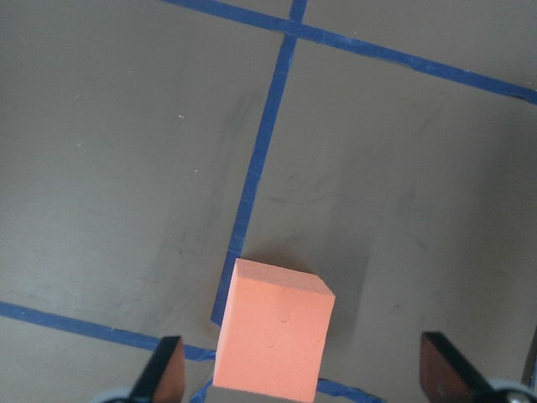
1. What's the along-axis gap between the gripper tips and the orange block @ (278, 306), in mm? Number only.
58
